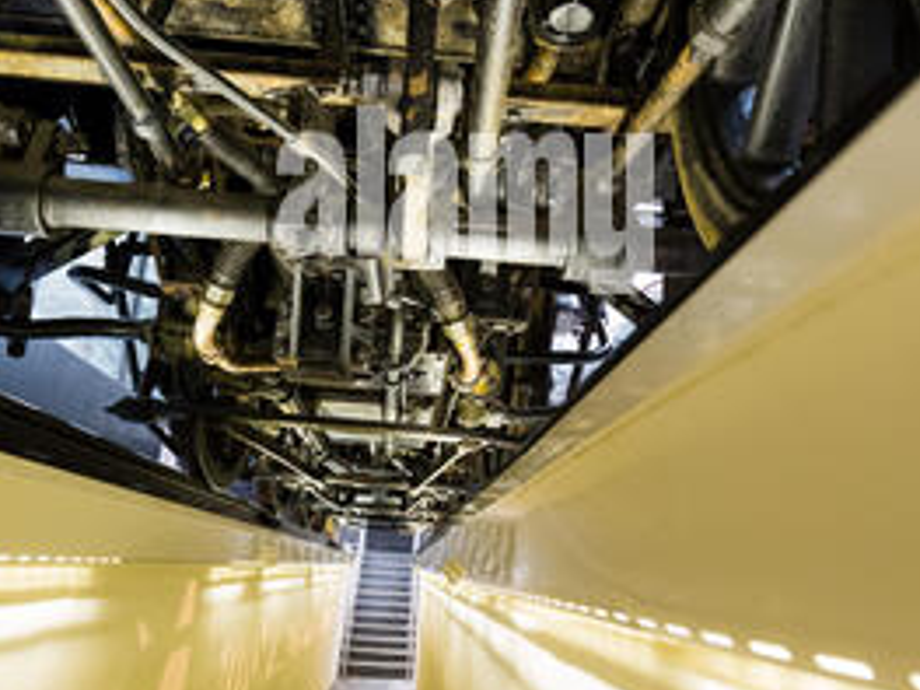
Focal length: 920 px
From this vantage point, how far off is the metal pipe at (222,306)?
a. 27 ft b. 15 ft c. 8 ft
c
